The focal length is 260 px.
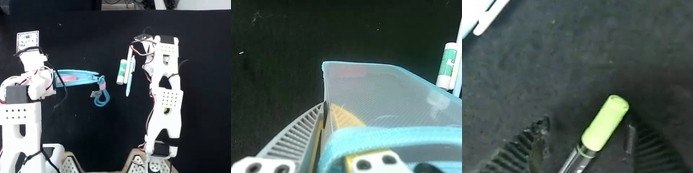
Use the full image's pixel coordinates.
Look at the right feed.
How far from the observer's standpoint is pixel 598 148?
0.124 meters

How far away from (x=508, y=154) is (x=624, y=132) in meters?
0.053

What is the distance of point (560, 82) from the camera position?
11.1cm

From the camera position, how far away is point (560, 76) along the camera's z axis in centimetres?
11.0

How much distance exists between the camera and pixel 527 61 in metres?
0.108

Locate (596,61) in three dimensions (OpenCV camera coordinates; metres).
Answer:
(0.008, -0.010, 0.105)

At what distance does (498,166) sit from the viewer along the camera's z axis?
96mm

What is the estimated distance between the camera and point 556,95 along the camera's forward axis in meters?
0.115

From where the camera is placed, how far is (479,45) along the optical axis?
0.108 m

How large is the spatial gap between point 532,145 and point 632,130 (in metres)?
0.043

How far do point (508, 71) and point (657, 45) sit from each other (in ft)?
0.200

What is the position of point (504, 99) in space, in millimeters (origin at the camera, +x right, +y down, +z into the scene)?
(-34, 6, 119)

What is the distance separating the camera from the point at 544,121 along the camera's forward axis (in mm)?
121

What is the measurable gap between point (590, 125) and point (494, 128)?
47 millimetres

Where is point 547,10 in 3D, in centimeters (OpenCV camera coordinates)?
(-1.1, -2.8, 9.7)

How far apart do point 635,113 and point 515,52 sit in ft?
0.192

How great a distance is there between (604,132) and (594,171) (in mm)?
31

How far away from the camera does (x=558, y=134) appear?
0.417ft
